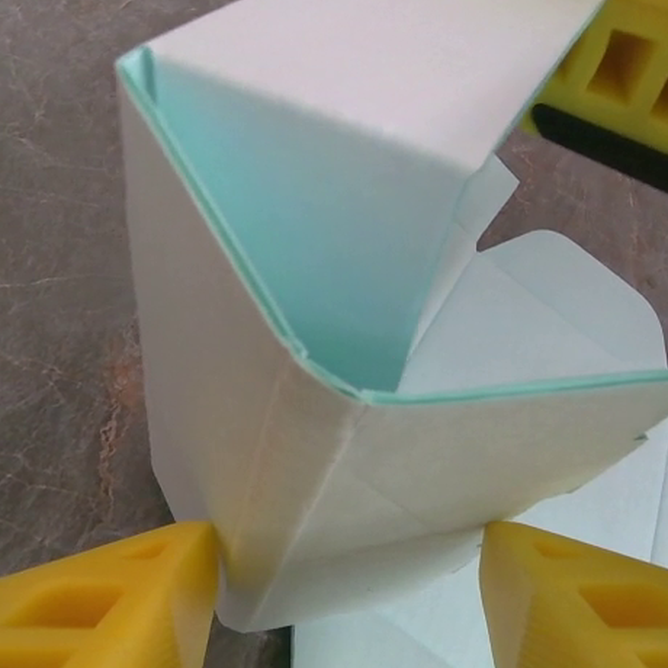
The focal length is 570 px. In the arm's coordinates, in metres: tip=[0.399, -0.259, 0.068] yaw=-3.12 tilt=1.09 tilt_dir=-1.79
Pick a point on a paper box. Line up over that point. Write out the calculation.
Paper box: at (320, 205)
Spot straight below the gripper: (348, 548)
Gap right in the image ≈ -0.026 m
Gap up in the image ≈ 0.022 m
Image right, in the arm's axes = (cos(yaw), sin(yaw)) = (cos(-3.12), sin(-3.12)) = (-1.000, -0.022)
Image up, in the arm's axes = (-sin(yaw), cos(yaw)) = (0.022, -1.000)
Move = gap right * image right + gap up * image up = -0.026 * (-1.000, -0.022) + 0.022 * (0.022, -1.000) = (0.026, -0.021) m
Goal = tip + move = (0.399, -0.259) + (0.026, -0.021) = (0.425, -0.280) m
Length of the move = sqrt(0.026^2 + (-0.021)^2) = 0.033 m
Lined up before moving (within 0.02 m)? 0.033 >= 0.02, so no
